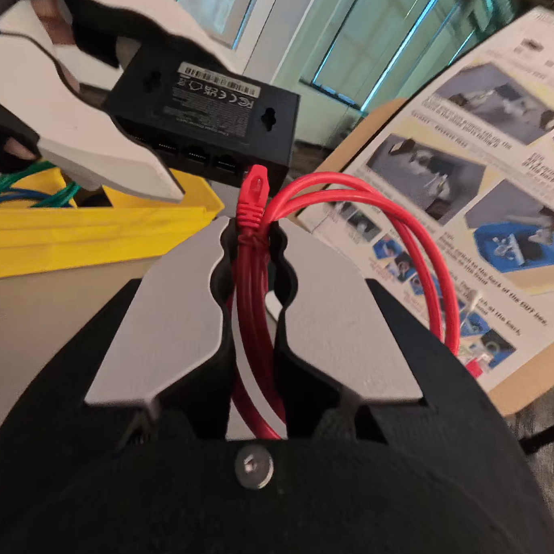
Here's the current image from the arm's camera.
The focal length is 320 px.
Of pixel 472,260 and pixel 267,115, the one nearer the lens is pixel 267,115.
Relative to the camera, pixel 249,65 is deeper than pixel 401,184 by 272.4 cm.
Given pixel 469,432 and pixel 310,156, the farther one from the lens is pixel 310,156.
